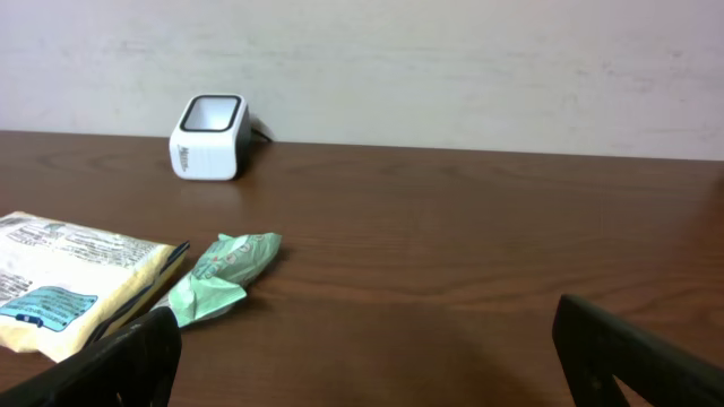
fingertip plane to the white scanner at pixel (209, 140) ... 15.0 inches.
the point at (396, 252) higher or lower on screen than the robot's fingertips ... Higher.
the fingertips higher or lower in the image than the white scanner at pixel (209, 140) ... Lower.
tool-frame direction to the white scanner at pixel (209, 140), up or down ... Down.
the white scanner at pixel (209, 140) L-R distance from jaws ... Left by 7.5 inches.
